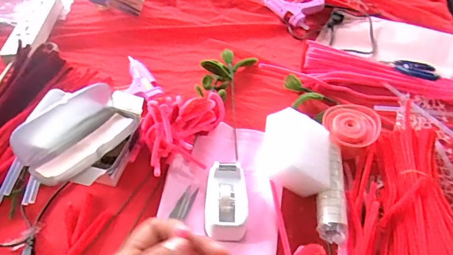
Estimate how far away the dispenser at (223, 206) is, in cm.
49.8
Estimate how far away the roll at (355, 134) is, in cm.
59.7
